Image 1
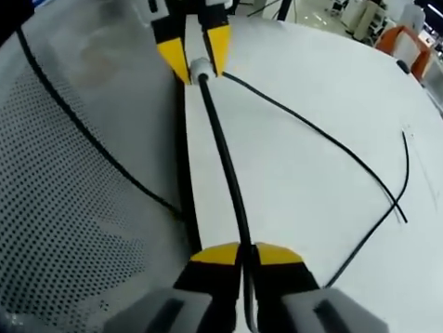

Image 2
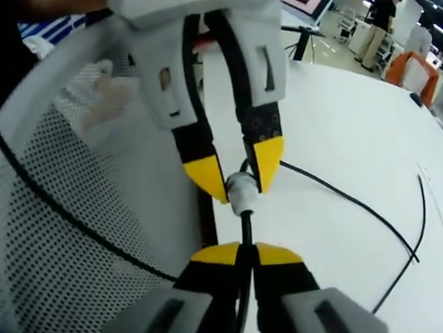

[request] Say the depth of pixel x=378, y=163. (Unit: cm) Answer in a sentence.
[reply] Along the camera's viewing axis, pixel x=378, y=163 is 33.6 centimeters out.
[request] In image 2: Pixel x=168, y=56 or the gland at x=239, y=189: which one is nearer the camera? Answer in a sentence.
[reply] Between pixel x=168, y=56 and the gland at x=239, y=189, the one closer to the camera is pixel x=168, y=56.
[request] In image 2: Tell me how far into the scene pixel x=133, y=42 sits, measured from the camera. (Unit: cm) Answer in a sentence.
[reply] Pixel x=133, y=42 has a depth from the camera of 7.0 centimeters.
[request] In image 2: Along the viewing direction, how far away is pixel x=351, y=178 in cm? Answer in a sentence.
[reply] Pixel x=351, y=178 has a depth from the camera of 31.1 centimeters.
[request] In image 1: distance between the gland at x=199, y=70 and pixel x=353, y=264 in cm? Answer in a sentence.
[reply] The segment joining the gland at x=199, y=70 and pixel x=353, y=264 has a length of 31.8 centimeters.
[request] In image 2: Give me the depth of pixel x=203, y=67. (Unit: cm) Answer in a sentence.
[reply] Measured from the camera, pixel x=203, y=67 is 47.6 centimeters away.
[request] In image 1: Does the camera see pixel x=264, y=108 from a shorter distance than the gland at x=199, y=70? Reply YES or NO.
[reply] NO
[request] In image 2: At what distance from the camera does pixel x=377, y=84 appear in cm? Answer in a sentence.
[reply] From where the picture was taken, pixel x=377, y=84 is about 57.6 centimeters away.
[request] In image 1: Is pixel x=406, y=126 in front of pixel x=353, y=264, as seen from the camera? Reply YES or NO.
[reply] NO
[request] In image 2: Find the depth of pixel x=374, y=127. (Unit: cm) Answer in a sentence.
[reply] Pixel x=374, y=127 appears at a camera distance of 40.6 centimeters.
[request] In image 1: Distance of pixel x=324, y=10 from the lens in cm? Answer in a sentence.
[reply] The picture puts pixel x=324, y=10 at a depth of 291.6 centimeters.
